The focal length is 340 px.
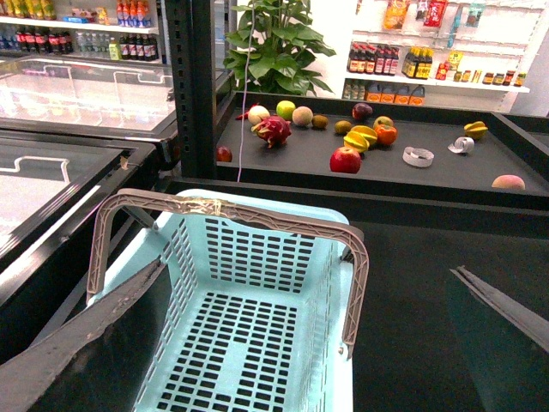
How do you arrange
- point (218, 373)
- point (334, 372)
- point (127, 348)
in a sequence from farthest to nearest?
point (218, 373), point (334, 372), point (127, 348)

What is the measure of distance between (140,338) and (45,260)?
0.51 metres

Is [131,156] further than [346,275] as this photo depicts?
Yes

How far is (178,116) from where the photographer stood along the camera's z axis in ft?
2.63

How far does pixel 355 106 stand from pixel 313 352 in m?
1.28

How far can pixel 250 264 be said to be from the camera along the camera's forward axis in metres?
0.64

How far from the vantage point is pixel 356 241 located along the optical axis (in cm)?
34.3

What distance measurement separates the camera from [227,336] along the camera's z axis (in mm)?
577

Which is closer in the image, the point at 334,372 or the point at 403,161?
the point at 334,372

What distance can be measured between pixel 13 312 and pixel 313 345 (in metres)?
0.40

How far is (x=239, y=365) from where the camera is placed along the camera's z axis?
535 millimetres

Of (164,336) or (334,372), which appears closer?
(334,372)

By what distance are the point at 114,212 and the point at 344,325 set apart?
0.28 meters

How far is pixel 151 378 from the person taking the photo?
0.50 meters

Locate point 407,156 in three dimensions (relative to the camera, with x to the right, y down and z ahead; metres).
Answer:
(0.474, -0.193, 1.222)

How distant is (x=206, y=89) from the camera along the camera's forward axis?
31.01 inches

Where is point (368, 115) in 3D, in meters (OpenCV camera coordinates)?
(0.416, -0.422, 1.514)

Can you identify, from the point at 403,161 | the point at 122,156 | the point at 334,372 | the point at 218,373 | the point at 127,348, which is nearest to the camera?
the point at 127,348

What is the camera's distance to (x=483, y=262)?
77.9cm

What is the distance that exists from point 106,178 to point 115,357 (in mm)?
723

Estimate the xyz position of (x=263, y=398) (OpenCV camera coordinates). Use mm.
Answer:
(-16, 279, 504)

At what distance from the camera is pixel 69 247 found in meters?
0.53

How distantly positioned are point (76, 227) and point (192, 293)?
229 mm
